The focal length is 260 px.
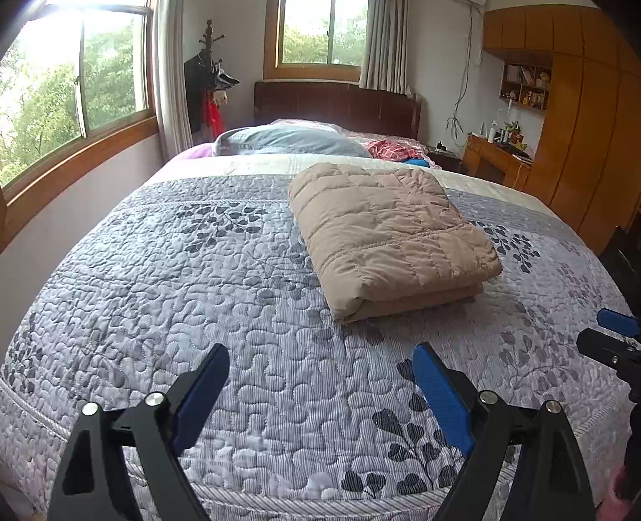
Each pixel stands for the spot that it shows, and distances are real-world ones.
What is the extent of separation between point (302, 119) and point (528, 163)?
7.506 feet

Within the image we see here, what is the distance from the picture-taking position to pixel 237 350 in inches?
9.65

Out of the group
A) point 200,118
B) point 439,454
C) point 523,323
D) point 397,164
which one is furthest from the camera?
point 200,118

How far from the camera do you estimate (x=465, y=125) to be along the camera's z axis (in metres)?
2.42

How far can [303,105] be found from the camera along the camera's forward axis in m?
2.34

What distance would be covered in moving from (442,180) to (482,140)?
92.63 inches

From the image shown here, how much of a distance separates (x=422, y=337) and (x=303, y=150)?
92.0 centimetres

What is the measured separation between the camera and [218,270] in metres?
0.34

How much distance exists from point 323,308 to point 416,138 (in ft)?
9.18

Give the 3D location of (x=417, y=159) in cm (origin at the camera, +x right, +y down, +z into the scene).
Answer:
(67.2, -71.2, 161.0)

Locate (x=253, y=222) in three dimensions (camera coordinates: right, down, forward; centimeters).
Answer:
(-11.7, -6.8, 43.7)

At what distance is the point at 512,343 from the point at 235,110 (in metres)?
2.97

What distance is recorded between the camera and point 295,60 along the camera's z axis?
2169mm

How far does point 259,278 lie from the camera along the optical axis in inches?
12.96

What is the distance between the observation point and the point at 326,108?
2.35m

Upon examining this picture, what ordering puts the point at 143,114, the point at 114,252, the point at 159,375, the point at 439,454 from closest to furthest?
the point at 439,454 → the point at 159,375 → the point at 114,252 → the point at 143,114

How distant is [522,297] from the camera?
0.32m

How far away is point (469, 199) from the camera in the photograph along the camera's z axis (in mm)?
595

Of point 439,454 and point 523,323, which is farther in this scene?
point 523,323

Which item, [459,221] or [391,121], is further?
[391,121]

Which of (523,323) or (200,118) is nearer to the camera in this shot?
(523,323)

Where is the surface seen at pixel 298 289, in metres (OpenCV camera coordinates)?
(-0.027, 0.036, 0.317)

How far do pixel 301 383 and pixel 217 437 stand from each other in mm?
97
